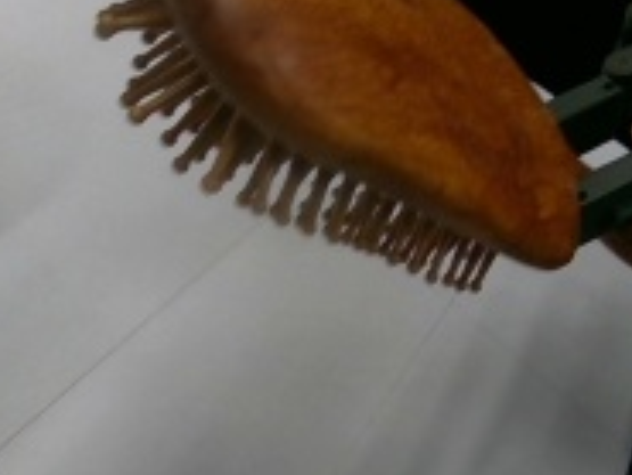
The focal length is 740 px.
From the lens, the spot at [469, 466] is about 31 cm away.
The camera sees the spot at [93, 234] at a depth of 30 cm.
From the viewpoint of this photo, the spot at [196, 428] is 26 cm away.
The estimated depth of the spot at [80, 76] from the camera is 35 cm.
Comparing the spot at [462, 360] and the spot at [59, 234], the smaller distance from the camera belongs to the spot at [59, 234].
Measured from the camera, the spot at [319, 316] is 32 cm away.
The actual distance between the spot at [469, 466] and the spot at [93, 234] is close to 18 cm.
